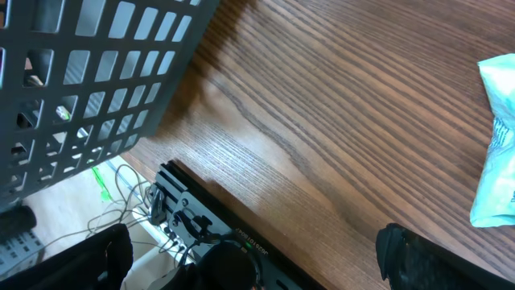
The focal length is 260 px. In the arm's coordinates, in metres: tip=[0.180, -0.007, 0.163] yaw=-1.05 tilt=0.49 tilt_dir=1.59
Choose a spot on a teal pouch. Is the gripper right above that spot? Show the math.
Teal pouch: pixel (498, 138)
Where the gripper would land: (334, 143)
Gap right in the picture ≈ 0.118 m
Gap up in the picture ≈ 0.017 m
Picture right, in the arm's axes = (cos(yaw), sin(yaw)) = (cos(-1.05), sin(-1.05)) = (0.498, -0.867)
Picture up, in the arm's axes = (-sin(yaw), cos(yaw)) = (0.867, 0.498)
Move = gap right * picture right + gap up * picture up = 0.118 * (0.498, -0.867) + 0.017 * (0.867, 0.498) = (0.074, -0.094) m
Target = tip + move = (0.180, -0.007) + (0.074, -0.094) = (0.254, -0.101) m
Length of the move = sqrt(0.074^2 + (-0.094)^2) = 0.120 m
Lined up (within 0.02 m)? 0.120 >= 0.02, so no
